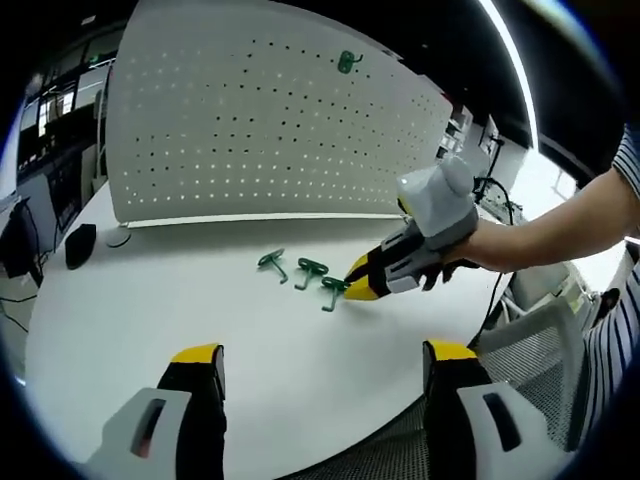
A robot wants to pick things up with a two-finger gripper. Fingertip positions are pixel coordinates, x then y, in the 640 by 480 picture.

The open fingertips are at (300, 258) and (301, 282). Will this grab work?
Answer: Yes

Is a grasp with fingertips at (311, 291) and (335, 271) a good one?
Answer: No

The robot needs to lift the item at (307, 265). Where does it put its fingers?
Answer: [[296, 281], [321, 262]]

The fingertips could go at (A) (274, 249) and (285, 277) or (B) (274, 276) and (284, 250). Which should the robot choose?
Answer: A

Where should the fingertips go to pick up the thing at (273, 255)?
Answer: [[269, 247], [289, 281]]

